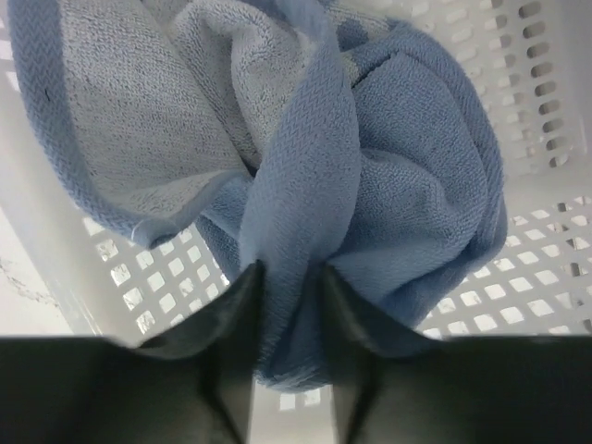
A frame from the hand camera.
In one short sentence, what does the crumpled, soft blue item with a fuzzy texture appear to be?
It appears to be a towel.
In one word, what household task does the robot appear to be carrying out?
Laundry
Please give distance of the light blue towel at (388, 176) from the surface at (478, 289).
roughly 11.8 centimeters
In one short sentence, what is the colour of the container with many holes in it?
The container is white.
